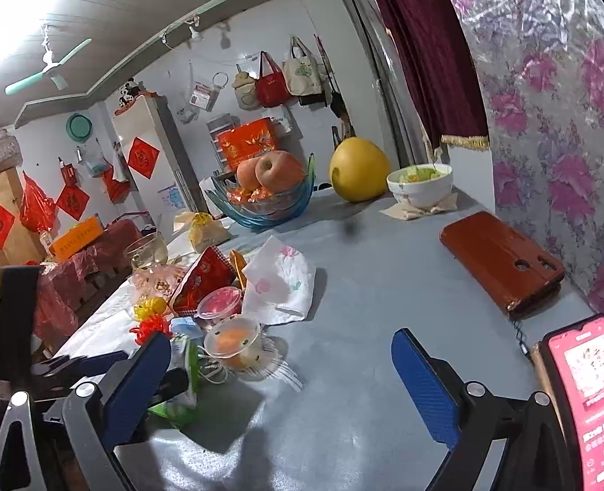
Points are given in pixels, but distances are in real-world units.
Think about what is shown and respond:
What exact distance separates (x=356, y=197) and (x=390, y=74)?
2.45m

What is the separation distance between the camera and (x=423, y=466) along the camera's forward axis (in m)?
0.11

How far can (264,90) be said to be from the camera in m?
2.35

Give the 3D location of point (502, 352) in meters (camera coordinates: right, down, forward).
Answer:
(0.156, 0.079, 0.156)

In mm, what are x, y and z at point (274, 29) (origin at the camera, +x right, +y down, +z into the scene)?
(-236, -2218, 2153)

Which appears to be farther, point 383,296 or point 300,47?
point 300,47

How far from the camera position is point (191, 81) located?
240.1 centimetres

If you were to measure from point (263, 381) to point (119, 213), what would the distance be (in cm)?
352.0

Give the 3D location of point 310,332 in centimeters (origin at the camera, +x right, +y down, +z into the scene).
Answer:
(0.9, 8.4, 25.6)

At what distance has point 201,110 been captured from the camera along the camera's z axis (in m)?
2.55

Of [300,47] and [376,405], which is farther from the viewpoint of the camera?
[300,47]

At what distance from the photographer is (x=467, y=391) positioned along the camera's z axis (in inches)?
2.55

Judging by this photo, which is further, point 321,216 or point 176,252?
point 176,252

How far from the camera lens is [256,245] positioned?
0.55 metres

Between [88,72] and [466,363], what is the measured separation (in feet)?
10.49

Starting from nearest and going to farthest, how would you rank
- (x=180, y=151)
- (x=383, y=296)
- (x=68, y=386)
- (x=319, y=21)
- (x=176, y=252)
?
1. (x=68, y=386)
2. (x=383, y=296)
3. (x=176, y=252)
4. (x=319, y=21)
5. (x=180, y=151)

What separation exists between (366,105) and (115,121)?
8.722 feet

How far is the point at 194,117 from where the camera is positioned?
2.58m

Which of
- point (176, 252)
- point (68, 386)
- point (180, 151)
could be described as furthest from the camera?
point (180, 151)

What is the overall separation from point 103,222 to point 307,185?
3082 millimetres

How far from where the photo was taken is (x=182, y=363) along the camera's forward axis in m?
0.19

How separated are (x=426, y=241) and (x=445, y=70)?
674 mm

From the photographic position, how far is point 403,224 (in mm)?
403
